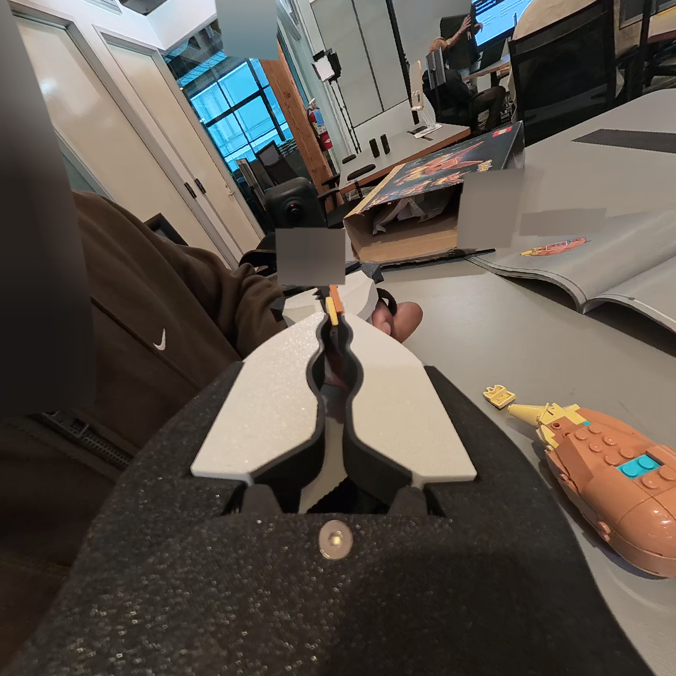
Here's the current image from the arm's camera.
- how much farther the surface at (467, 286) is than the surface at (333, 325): 9 inches.
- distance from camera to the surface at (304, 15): 193 inches.
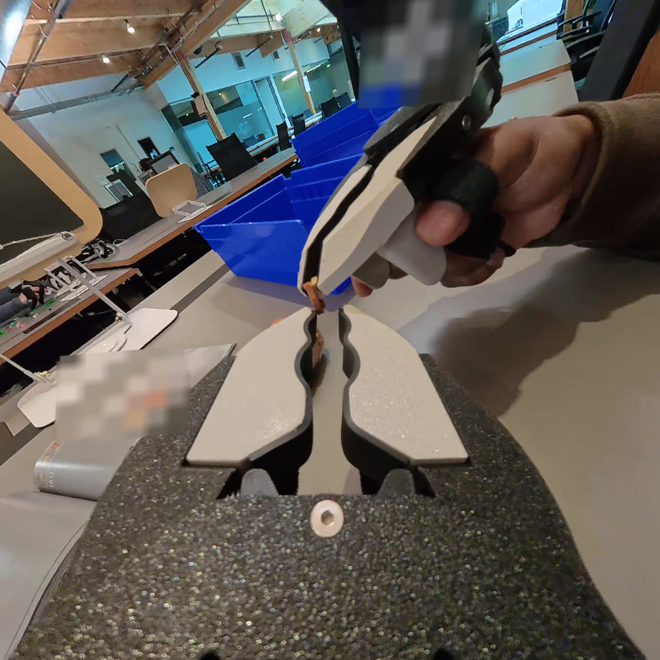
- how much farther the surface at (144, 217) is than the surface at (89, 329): 28 inches.
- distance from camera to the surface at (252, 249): 15 inches.
